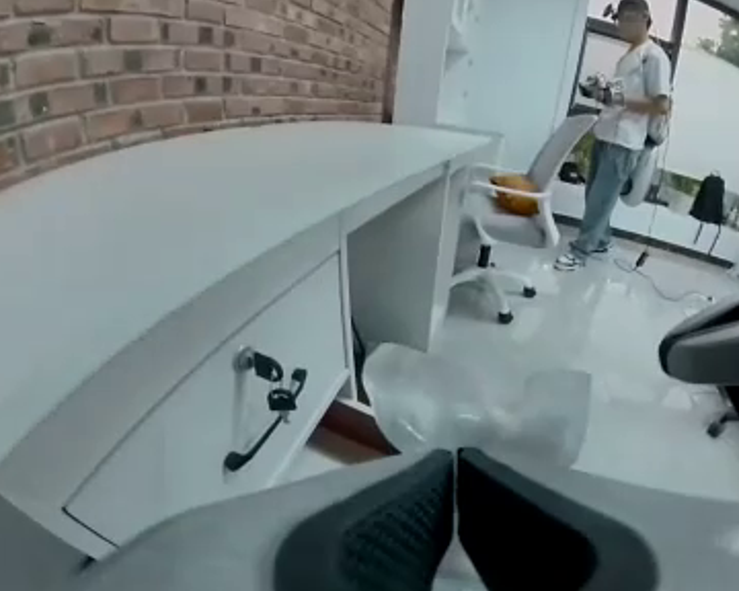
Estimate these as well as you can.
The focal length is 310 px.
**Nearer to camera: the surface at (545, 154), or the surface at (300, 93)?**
The surface at (300, 93)

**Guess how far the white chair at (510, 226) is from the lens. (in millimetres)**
1069 mm

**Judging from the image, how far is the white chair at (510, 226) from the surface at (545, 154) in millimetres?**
467 mm

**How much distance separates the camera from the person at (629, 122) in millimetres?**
1208 mm

